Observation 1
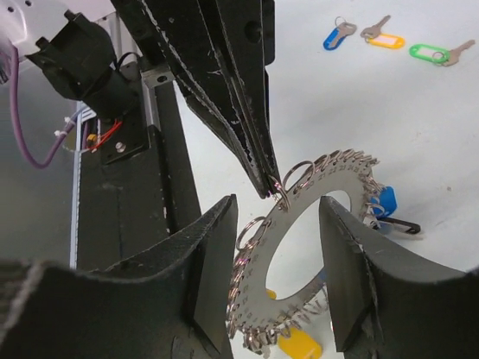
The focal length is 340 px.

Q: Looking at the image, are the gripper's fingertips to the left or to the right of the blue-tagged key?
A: left
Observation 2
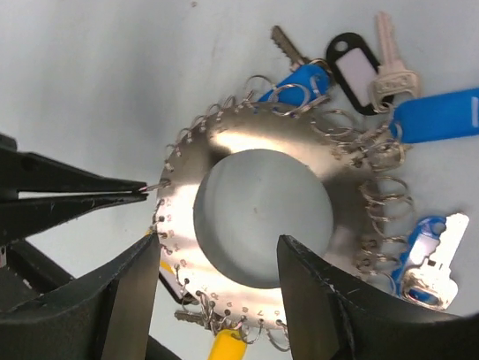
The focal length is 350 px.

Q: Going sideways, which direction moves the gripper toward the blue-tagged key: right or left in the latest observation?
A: right
